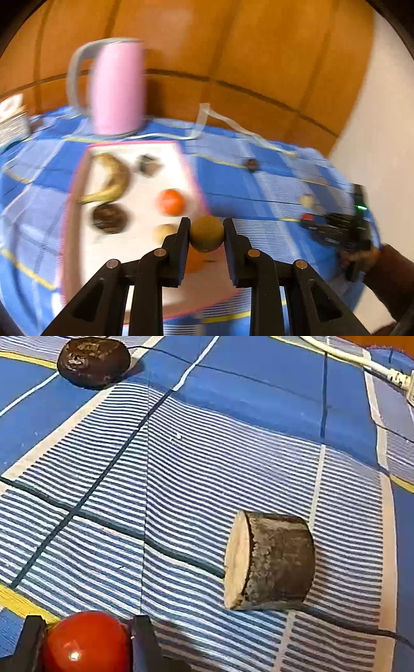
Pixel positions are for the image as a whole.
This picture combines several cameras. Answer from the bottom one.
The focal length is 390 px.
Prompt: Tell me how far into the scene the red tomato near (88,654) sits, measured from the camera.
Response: Somewhere near 0.096 m.

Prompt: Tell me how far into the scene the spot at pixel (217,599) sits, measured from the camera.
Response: Somewhere near 0.137 m.

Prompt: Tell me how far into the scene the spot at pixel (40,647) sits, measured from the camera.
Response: Somewhere near 0.092 m.

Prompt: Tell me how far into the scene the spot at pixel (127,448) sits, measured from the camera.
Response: Somewhere near 0.186 m.

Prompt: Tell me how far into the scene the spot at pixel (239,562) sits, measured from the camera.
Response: Somewhere near 0.129 m.

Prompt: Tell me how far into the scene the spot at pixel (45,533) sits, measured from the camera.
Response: Somewhere near 0.141 m.

